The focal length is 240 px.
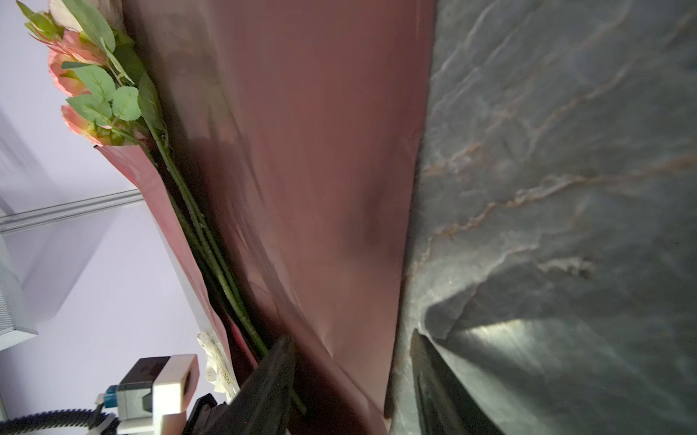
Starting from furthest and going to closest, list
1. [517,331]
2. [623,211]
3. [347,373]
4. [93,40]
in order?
1. [93,40]
2. [347,373]
3. [517,331]
4. [623,211]

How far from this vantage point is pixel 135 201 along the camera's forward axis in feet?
2.563

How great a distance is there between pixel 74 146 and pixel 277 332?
2.249 feet

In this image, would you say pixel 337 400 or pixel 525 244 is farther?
pixel 337 400

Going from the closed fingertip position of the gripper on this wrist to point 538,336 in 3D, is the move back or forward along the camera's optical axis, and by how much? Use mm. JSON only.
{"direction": "back", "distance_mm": 26}

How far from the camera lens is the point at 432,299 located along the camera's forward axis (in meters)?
0.090

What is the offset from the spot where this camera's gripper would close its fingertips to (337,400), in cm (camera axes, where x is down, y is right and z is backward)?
(7.5, -0.9, -7.8)

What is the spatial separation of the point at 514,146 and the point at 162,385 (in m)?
0.239

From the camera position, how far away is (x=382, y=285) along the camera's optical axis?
108 millimetres

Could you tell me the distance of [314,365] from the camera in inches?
7.20

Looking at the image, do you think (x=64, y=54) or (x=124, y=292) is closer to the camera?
(x=64, y=54)

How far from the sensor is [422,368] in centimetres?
8.1

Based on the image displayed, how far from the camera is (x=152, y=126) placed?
0.848 feet

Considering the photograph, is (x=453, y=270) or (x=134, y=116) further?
(x=134, y=116)

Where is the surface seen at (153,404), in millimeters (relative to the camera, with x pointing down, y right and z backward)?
(127, -137, -169)

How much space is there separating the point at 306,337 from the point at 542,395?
14.2 cm

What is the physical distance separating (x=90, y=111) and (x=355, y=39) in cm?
34.1

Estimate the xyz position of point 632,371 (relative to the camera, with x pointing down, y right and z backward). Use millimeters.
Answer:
(35, 65, -56)

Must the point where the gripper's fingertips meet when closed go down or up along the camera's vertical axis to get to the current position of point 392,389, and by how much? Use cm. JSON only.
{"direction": "down", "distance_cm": 3.6}

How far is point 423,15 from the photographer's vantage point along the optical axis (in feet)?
0.215

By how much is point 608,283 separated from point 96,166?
36.33 inches

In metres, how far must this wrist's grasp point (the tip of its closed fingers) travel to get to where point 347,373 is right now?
0.072

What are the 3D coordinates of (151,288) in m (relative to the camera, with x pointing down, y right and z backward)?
(0.222, -0.603, -0.734)

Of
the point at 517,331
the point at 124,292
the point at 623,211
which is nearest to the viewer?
the point at 623,211

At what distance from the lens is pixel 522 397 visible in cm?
7.7

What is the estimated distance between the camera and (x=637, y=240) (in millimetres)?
50

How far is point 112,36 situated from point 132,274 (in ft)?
2.366
